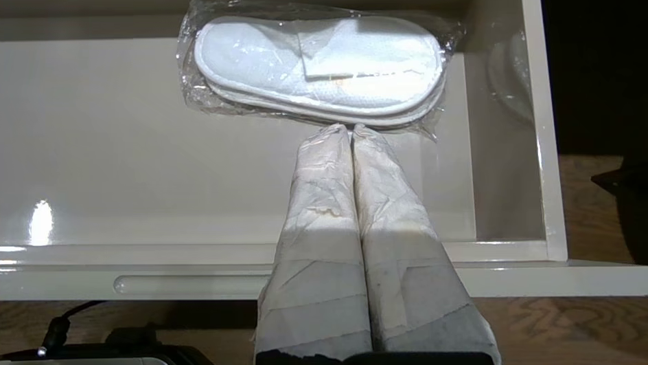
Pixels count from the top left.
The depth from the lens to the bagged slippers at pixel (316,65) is 0.472 m.
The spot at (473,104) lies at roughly 0.485 m from the camera.
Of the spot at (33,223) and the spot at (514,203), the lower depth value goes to the spot at (514,203).
